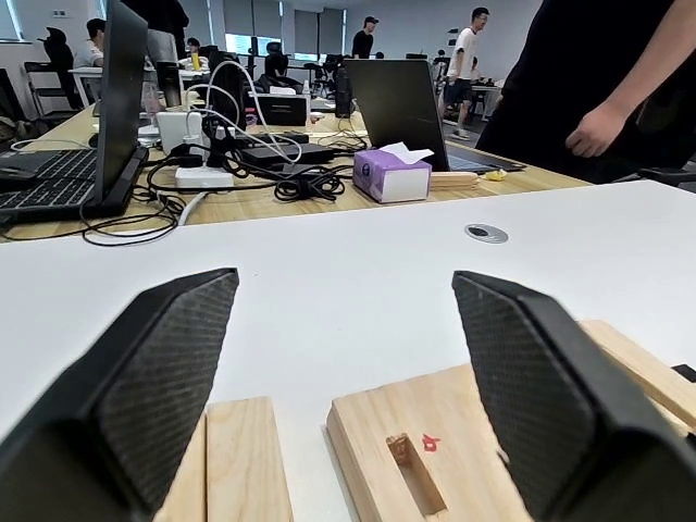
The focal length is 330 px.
**Question:** Guess how far the spot at pixel (159, 440) is from the lens.
(A) 13 cm (B) 6 cm
**Answer:** (B) 6 cm

**Question:** distance from camera to the spot at pixel (178, 335)?
(A) 7 cm (B) 12 cm
**Answer:** (A) 7 cm

**Question:** ok so the spot at pixel (362, 423) and the spot at pixel (122, 263), which one is further away from the camera in this shot
(A) the spot at pixel (122, 263) (B) the spot at pixel (362, 423)
**Answer:** (A) the spot at pixel (122, 263)

**Question:** quick check: the spot at pixel (271, 345) or the spot at pixel (504, 297) closer to cam?
(A) the spot at pixel (271, 345) (B) the spot at pixel (504, 297)
**Answer:** (B) the spot at pixel (504, 297)

**Question:** What depth does the camera see the spot at pixel (288, 399) at?
(A) 6 cm (B) 11 cm (C) 45 cm (D) 22 cm
**Answer:** (D) 22 cm

**Question:** Could you work out the distance between the spot at pixel (159, 440) and the spot at pixel (504, 297)?
(A) 11 cm (B) 17 cm (C) 8 cm
**Answer:** (C) 8 cm

